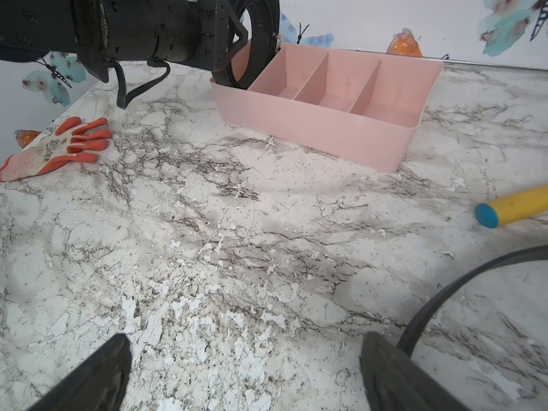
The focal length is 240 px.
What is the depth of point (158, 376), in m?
0.247
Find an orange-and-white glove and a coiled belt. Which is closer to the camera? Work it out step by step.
Orange-and-white glove: pixel (60, 151), depth ~ 45.1 cm
Coiled belt: pixel (260, 45), depth ~ 34.5 cm
Compare the depths: 34.5 < 45.1
Closer: coiled belt
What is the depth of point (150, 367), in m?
0.253
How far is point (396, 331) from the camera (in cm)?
22.3
